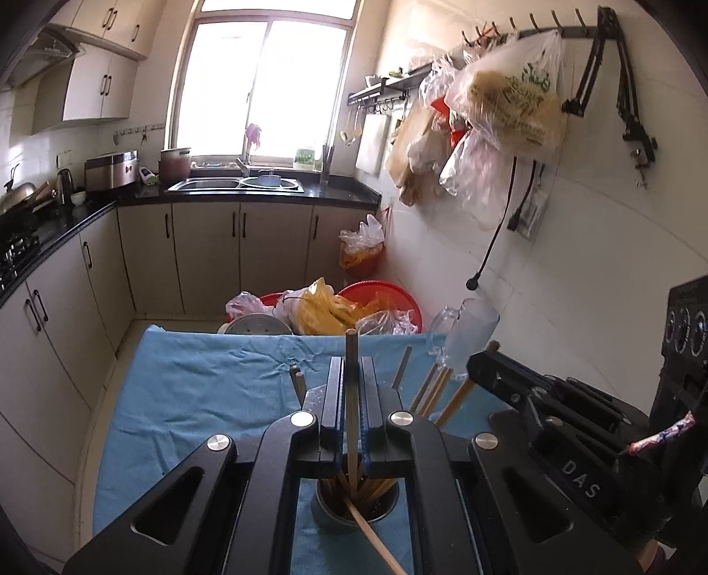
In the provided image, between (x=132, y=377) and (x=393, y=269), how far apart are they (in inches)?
42.39

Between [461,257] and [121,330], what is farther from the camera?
[121,330]

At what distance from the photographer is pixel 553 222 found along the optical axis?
0.457 meters

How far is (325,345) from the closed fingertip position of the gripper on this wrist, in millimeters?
398

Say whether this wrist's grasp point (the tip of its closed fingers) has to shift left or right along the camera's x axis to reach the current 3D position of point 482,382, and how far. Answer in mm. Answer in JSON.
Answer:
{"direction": "right", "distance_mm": 75}

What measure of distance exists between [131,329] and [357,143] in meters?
1.839

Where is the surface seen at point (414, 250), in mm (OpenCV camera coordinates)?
(242, -172, 1034)

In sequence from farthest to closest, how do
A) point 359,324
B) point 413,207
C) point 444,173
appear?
point 413,207
point 359,324
point 444,173

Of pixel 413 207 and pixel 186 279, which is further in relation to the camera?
pixel 186 279

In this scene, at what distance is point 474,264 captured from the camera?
0.720m

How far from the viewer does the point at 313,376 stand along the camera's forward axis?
17.65 inches

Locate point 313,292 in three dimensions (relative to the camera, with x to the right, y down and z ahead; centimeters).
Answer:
(-11.6, -0.7, 82.1)

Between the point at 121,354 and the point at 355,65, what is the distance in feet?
7.435

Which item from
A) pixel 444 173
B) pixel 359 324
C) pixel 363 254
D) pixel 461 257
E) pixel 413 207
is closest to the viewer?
pixel 444 173

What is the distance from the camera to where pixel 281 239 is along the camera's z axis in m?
1.342

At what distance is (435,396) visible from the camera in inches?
8.53

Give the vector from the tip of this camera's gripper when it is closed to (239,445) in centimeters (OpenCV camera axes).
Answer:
(-3.3, 1.0, -6.4)

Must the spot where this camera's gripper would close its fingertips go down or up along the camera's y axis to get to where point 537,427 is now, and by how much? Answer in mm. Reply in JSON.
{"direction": "down", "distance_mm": 19}

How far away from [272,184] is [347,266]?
24.76 inches

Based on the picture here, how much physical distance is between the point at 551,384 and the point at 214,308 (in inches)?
63.92

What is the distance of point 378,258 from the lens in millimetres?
1322

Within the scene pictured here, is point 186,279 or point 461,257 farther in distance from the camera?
point 186,279

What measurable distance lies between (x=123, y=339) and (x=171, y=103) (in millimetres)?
1537

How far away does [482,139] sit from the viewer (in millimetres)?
518

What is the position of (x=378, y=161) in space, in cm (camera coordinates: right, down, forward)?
(14.1, -71.2, 133.2)

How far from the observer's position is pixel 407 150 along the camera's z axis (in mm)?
806

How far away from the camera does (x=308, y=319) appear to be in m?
0.817
